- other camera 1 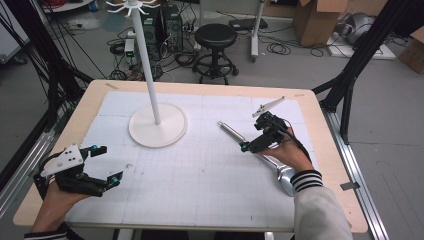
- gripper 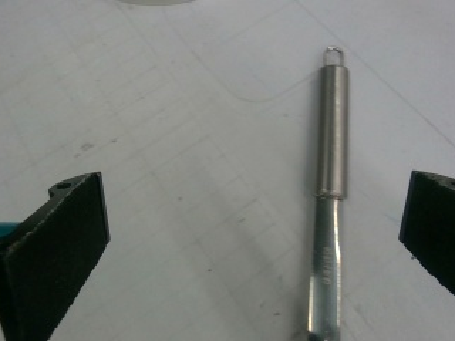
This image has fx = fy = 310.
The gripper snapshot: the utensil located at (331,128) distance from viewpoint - 0.213 m
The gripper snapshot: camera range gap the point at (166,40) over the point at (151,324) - 0.072 m
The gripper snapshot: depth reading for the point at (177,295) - 0.189 m
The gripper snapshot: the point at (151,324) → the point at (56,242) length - 0.139 m
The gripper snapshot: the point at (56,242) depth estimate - 0.069 m
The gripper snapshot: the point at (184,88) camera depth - 0.239 m
